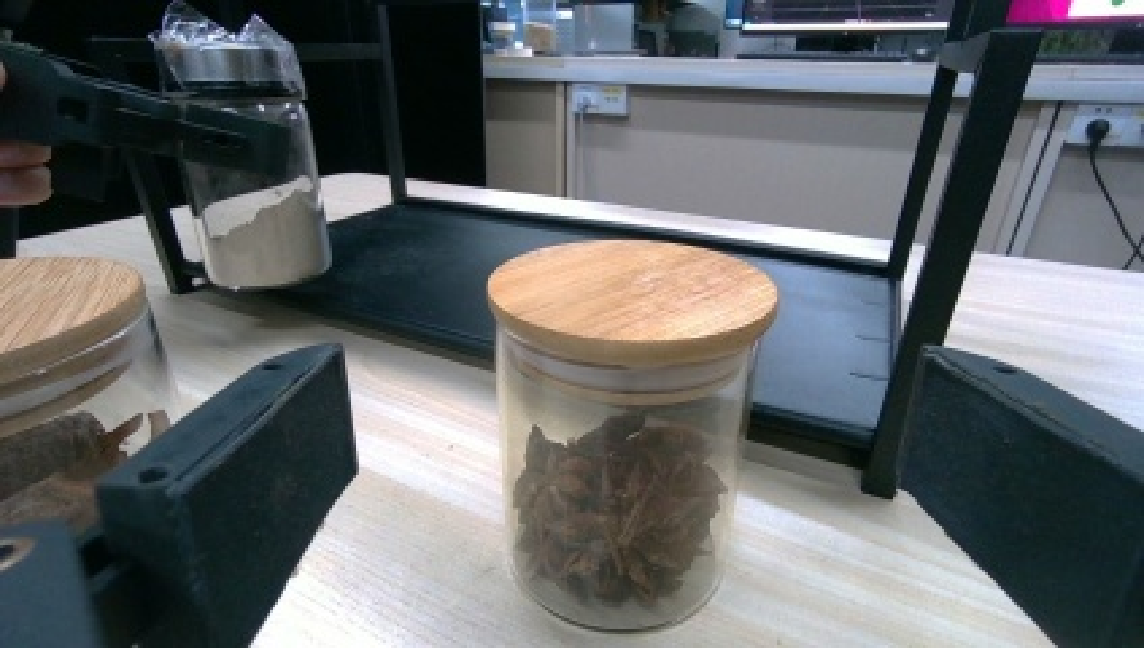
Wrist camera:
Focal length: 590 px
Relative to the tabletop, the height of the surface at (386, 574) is 0.0 centimeters.
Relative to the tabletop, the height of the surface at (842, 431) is 1.6 centimeters.
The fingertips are 8.1 centimeters off the tabletop.
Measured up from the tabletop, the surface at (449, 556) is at 0.0 centimeters.
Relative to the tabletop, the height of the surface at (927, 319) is 6.6 centimeters.
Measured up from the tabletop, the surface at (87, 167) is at 9.1 centimeters.
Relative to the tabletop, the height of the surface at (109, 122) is 11.1 centimeters.
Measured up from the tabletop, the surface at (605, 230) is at 1.6 centimeters.
